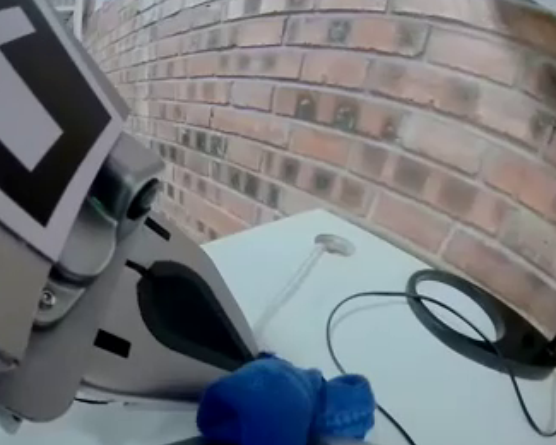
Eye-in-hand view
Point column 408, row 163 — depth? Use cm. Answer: 35.4 cm.
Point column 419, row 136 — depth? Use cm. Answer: 33.6 cm.
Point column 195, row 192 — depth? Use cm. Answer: 74.2 cm.
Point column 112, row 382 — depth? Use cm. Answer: 6.4 cm.
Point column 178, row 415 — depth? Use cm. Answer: 12.1 cm.
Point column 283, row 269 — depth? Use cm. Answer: 27.9 cm.
